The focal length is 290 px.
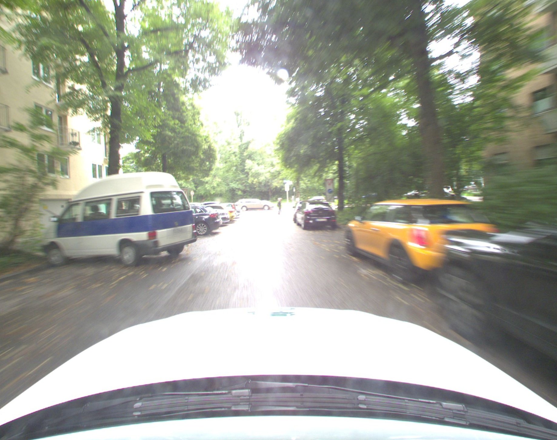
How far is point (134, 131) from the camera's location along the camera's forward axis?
13.3 metres

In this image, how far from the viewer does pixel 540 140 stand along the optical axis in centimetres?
1495

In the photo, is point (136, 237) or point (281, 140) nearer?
point (136, 237)

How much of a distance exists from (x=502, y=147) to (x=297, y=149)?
11975mm

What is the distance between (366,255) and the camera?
6.83 metres

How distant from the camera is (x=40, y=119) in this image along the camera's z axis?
7730 mm

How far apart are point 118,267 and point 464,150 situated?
16298mm

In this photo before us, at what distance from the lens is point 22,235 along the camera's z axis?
337 inches

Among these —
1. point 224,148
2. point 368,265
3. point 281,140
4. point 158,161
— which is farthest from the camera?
point 224,148

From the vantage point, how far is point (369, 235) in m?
6.48

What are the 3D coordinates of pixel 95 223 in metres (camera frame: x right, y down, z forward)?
(-4.79, 0.08, 7.52)

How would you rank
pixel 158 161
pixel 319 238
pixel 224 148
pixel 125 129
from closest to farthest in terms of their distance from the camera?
pixel 319 238 → pixel 125 129 → pixel 158 161 → pixel 224 148

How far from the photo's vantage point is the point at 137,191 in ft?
23.5

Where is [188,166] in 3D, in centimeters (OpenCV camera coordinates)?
(-684, -402, 2165)

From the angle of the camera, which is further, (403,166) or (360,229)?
(403,166)

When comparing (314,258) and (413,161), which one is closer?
(314,258)

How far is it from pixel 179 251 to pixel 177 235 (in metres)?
1.10

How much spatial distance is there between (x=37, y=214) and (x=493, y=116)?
66.0 feet

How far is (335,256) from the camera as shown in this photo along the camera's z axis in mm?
7595

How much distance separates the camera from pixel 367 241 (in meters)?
6.61

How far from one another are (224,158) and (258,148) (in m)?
10.6

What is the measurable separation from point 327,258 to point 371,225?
1.54 m

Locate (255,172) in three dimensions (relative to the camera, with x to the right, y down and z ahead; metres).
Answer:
(-5.63, -11.39, 70.34)
